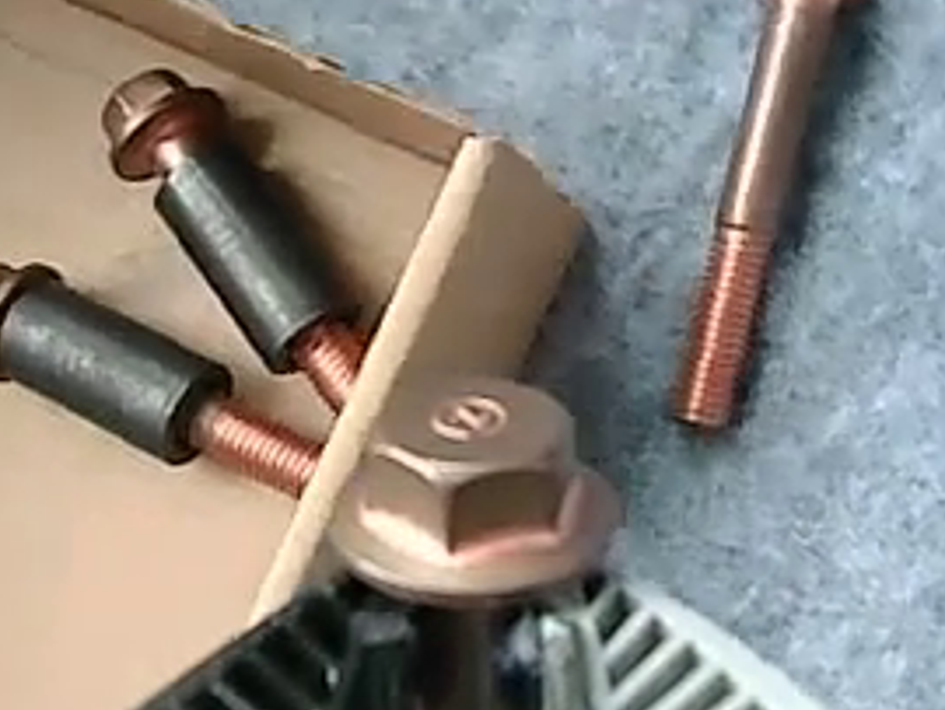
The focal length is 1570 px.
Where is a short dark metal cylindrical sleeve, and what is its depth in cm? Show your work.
Location: (239, 229)
Opposite edges: (210, 281), (299, 219)
Apparent span = sqrt((299 - 210)^2 + (281 - 219)^2) = 108 px
True span: about 1.7 cm
Depth = focal length * true span / apparent span = 1570 * 1.7 / 108 = 24.7 cm
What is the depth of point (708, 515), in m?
0.236
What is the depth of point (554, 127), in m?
0.249
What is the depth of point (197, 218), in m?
0.245
